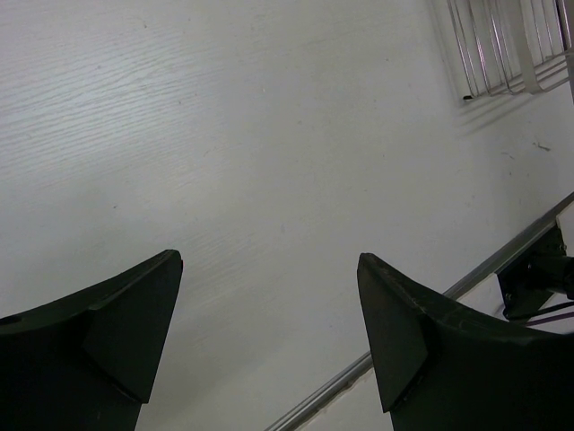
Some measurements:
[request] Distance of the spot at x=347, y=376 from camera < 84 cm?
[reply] yes
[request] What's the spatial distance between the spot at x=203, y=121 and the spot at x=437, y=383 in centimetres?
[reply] 32.6 cm
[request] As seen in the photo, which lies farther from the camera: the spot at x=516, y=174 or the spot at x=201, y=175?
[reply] the spot at x=516, y=174
